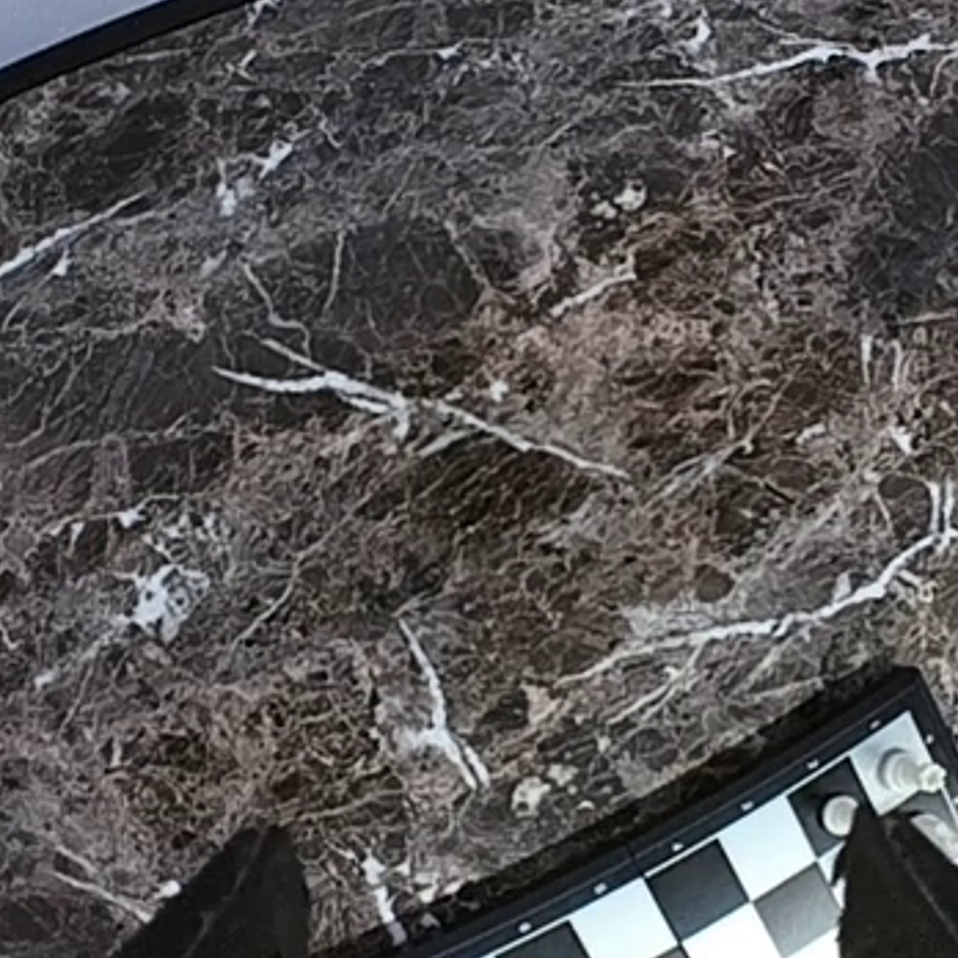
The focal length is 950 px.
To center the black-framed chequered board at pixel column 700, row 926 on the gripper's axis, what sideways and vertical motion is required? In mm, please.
right: 53 mm and down: 234 mm

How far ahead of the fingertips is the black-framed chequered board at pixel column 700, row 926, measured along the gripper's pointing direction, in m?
0.141 m

